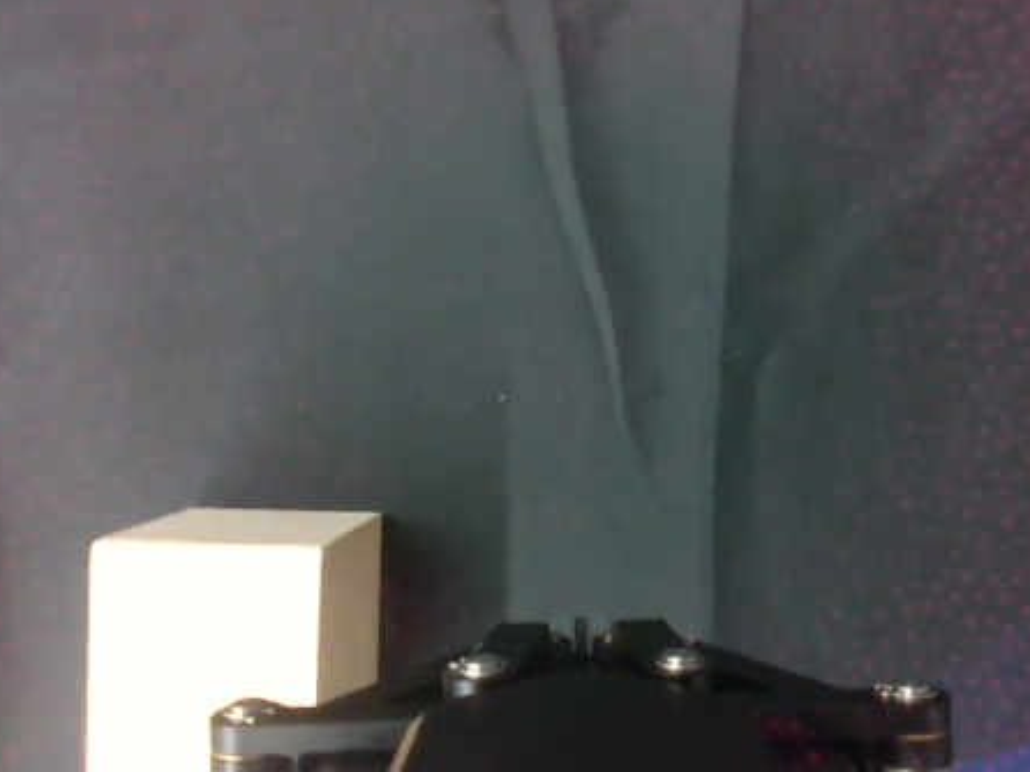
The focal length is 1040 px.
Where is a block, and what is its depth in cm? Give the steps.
Pixel: (232, 588)
Edge pixels: (88, 640), (377, 640)
Size in pixels = 377 - 88 = 289 px
True size ≈ 7.7 cm
Depth = focal length · true size / size in pixels = 1040 · 7.7 / 289 = 27.7 cm
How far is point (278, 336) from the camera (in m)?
0.319
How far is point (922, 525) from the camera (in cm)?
30.6
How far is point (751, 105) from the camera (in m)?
0.312
